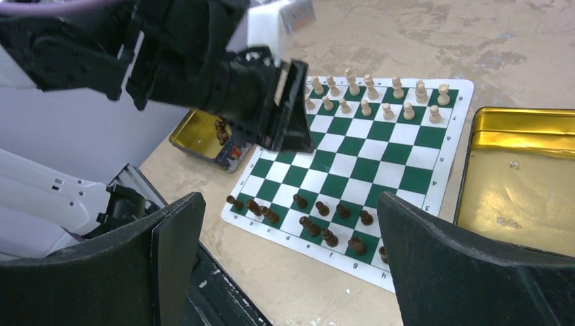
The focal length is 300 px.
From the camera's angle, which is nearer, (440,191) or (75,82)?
(75,82)

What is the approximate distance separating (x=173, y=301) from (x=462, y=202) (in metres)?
0.36

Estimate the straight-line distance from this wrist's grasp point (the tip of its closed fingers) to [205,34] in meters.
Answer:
0.15

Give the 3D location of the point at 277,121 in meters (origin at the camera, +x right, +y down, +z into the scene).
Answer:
(-0.016, -0.049, 0.307)

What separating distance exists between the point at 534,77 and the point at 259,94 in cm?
39.4

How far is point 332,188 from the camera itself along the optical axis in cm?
45.3

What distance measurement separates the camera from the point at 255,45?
30.7 centimetres

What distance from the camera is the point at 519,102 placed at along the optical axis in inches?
15.72

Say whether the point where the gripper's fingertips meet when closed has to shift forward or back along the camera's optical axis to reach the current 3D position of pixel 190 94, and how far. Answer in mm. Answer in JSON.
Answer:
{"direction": "forward", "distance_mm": 107}

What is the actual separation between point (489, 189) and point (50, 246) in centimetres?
88.8

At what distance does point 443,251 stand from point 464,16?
0.59 metres

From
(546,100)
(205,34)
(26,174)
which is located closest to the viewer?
(205,34)

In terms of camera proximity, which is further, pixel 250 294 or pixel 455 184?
pixel 250 294

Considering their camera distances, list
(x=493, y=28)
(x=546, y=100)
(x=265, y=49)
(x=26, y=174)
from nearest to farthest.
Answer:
(x=265, y=49), (x=26, y=174), (x=546, y=100), (x=493, y=28)

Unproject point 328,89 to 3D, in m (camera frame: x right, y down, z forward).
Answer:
(0.069, -0.151, 0.570)

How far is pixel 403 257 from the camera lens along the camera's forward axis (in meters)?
0.11

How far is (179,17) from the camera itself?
21.1 cm

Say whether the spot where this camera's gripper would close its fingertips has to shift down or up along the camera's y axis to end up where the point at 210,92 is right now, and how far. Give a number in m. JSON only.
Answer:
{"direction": "up", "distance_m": 0.083}

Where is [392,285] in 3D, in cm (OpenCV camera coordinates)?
(11.9, 14.1, 35.1)

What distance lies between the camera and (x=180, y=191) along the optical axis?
605 mm

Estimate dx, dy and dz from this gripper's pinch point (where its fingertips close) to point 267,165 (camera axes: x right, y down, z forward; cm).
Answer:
(-4.5, -2.0, 38.7)

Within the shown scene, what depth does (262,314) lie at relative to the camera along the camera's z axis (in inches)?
15.80

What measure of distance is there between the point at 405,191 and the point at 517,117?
15.7 centimetres

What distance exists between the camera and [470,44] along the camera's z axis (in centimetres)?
48.5

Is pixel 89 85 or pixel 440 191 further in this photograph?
pixel 440 191

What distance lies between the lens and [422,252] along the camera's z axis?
3.83 inches

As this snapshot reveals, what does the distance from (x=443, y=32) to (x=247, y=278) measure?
535 millimetres
